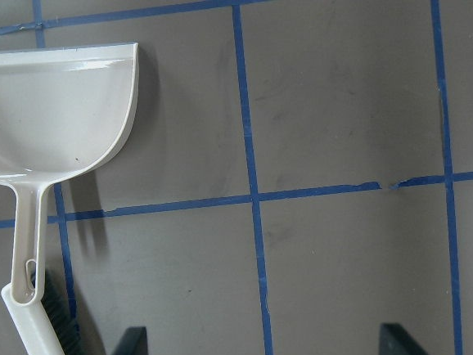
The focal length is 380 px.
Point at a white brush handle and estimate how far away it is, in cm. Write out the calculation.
Position in the image: (36, 330)
Opposite edges: (23, 341), (52, 328)
Apparent size = sqrt((52 - 23)^2 + (341 - 328)^2) = 32 px
Actual size ≈ 3.5 cm
Depth = focal length * actual size / apparent size = 380 * 3.5 / 32 = 41.6 cm
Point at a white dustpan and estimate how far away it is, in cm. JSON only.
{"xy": [52, 112], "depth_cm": 46.3}
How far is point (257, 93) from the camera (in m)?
0.457
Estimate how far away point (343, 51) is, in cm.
45.1
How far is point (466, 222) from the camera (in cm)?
46.2
